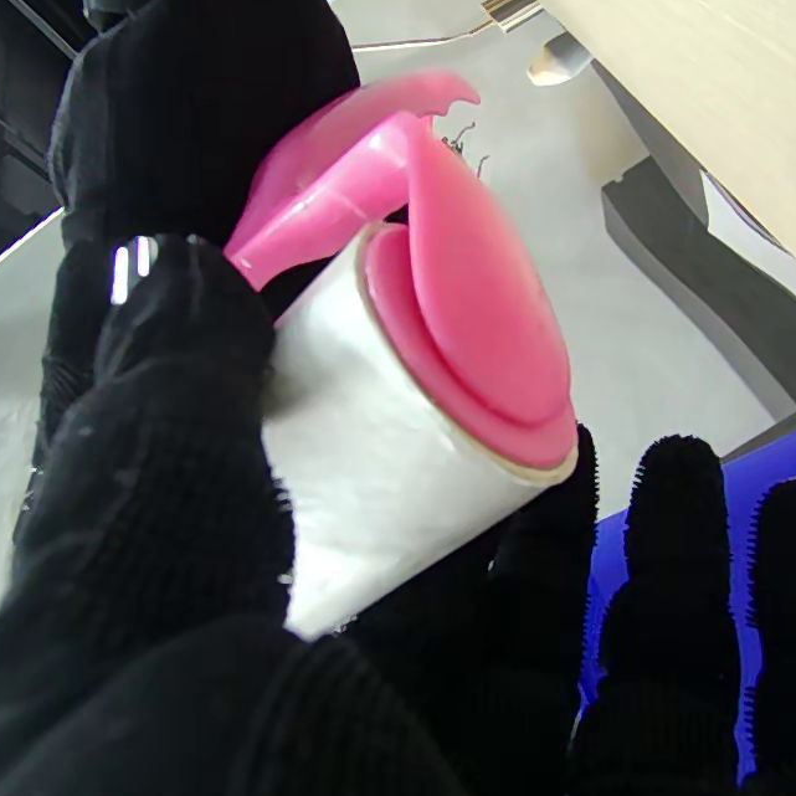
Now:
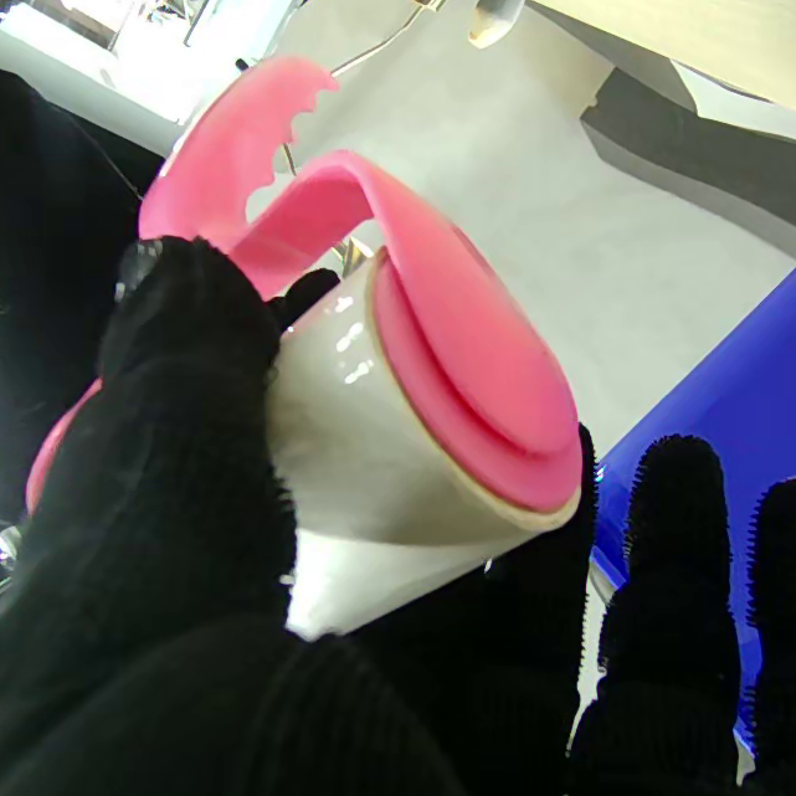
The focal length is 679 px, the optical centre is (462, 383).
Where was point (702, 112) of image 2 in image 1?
[711, 228]
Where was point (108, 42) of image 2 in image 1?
out of view
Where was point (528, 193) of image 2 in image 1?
[531, 236]
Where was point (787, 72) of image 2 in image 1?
out of view
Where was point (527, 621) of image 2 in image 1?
moved
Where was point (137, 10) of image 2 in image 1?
out of view
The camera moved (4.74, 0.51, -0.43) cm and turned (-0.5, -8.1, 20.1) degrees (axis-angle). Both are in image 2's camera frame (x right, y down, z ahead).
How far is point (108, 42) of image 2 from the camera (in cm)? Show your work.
In image 1: out of view, so can't triangulate
Estimated depth ≈ 504.2 cm
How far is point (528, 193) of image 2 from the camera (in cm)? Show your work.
In image 1: (531, 236)
Lens distortion: small
Corrected for the turn = (531, 236) rotated by (0.5, 8.1, -20.1) degrees = (571, 195)
Parallax in x = 571 - 528 = 43 px
Pixels from centre = 571 - 462 = 109 px
Depth = (focal length × move right - pixels from centre × move ahead) / parallax = (679 × 4.74 - 109 × (-0.43)) / 43 = (3218.46 - (-46.87)) / 43 = 3265.33 / 43 = 75.9 cm
